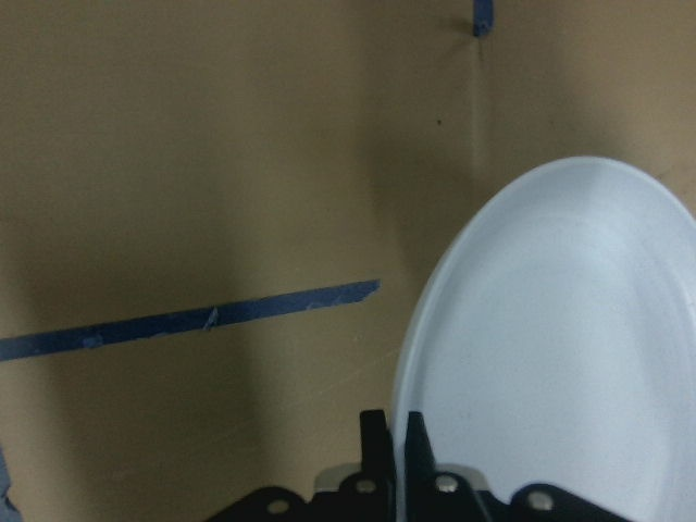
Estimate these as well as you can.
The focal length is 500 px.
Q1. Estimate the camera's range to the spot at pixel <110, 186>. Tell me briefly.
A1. Looks like 20.7 cm.

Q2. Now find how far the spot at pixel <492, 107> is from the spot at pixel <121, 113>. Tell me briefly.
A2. Just about 16.3 cm.

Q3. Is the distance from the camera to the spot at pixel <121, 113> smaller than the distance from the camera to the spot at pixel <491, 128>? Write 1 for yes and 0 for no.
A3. 1

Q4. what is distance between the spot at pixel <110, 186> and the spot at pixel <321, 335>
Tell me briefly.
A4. That's roughly 11.4 cm.

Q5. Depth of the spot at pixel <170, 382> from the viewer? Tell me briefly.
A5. 23.3 cm, roughly.

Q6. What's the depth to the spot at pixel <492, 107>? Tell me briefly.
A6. The depth is 23.8 cm.

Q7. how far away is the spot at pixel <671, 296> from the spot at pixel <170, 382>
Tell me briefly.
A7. approx 24.8 cm

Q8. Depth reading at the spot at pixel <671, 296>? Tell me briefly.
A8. The depth is 25.2 cm.

